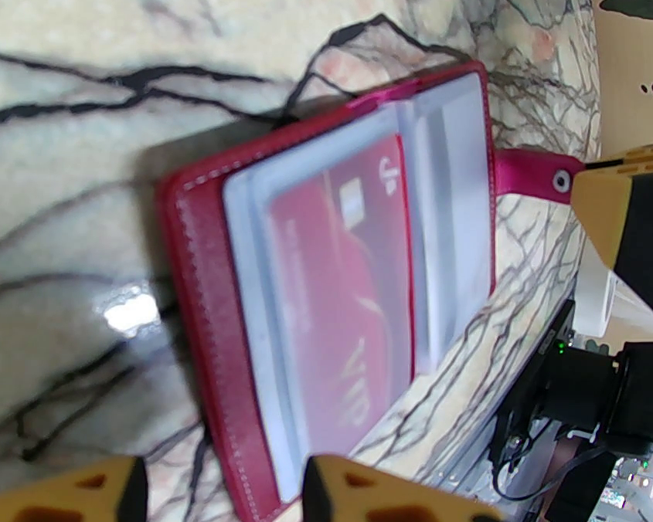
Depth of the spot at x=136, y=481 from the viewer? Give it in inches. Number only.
3.2
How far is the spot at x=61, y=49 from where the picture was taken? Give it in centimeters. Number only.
7.0
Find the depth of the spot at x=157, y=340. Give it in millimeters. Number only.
98
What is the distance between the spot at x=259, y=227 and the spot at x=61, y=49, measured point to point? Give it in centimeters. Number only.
5.0
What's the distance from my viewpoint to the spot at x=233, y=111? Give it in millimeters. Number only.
102
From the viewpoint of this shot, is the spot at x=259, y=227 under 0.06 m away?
No.
